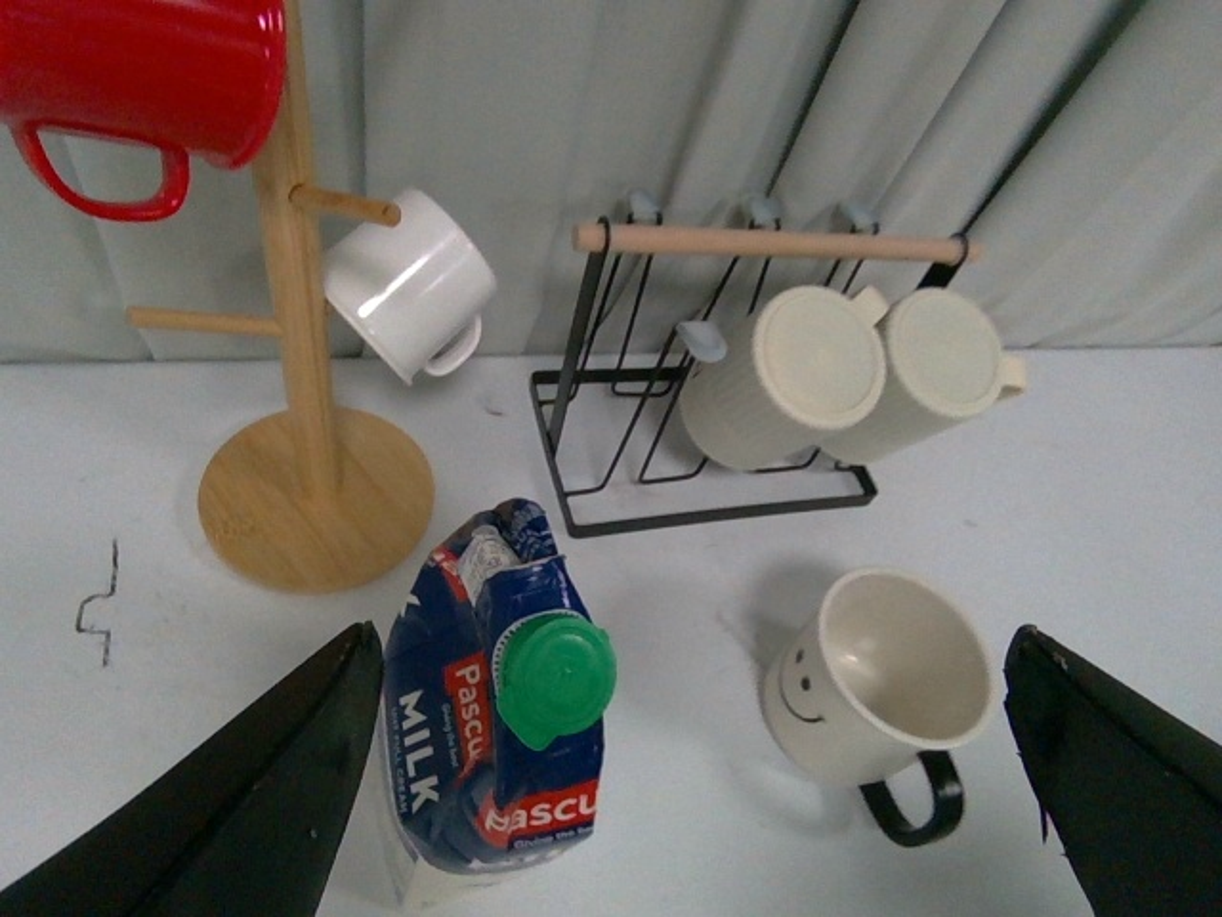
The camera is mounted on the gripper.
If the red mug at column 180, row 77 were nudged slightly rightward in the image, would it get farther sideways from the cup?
no

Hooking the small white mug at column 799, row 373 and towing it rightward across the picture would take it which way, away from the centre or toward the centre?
away from the centre

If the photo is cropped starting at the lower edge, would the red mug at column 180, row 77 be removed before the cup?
no

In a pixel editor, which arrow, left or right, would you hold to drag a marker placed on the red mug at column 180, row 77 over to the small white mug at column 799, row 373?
right

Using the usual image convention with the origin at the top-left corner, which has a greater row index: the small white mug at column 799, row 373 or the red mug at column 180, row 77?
the small white mug

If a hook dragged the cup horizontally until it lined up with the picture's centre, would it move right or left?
left

